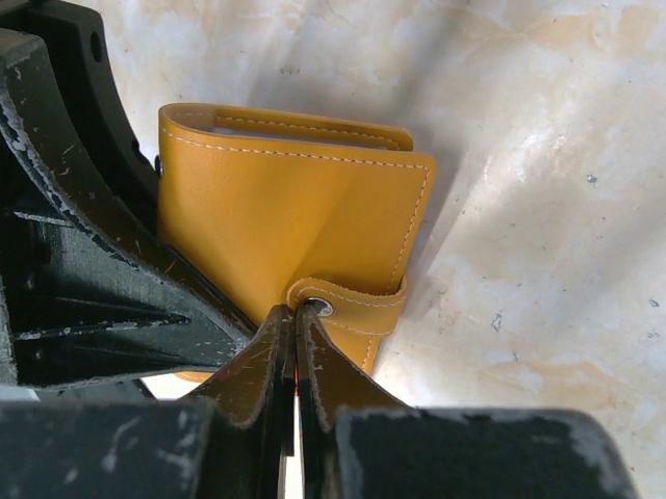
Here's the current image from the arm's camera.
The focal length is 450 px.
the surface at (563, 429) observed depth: 34 mm.
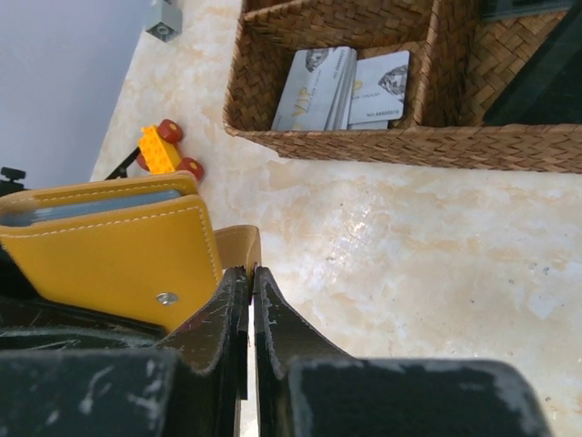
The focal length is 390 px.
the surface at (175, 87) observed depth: 467 mm.
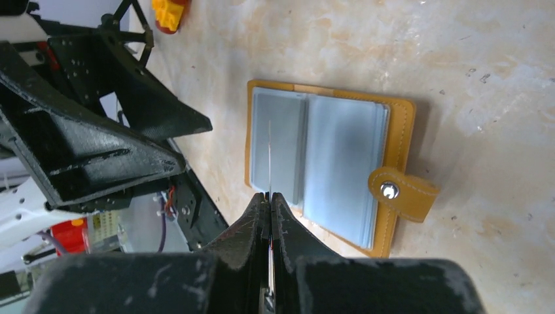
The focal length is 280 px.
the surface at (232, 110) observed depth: 300 mm.
